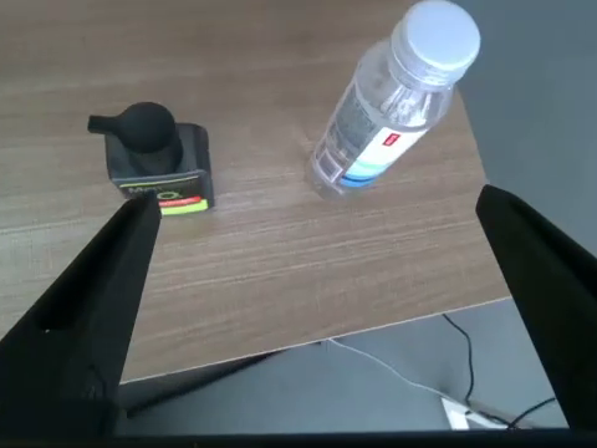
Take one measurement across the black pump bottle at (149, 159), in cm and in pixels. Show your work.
Physical size ≈ 6.2 cm
Edges: (106, 164), (207, 153)
Apparent size = √((207 − 106)² + (164 − 153)²) = 102 px
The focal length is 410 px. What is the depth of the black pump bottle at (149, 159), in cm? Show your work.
Depth = focal length × physical size ÷ apparent size = 410 × 6.2 ÷ 102 = 24.9 cm
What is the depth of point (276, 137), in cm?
37.9
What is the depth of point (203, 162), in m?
0.26
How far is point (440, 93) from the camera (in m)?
0.20
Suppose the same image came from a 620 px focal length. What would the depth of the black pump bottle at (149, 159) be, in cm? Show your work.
Depth = focal length × physical size ÷ apparent size = 620 × 6.2 ÷ 102 = 37.7 cm
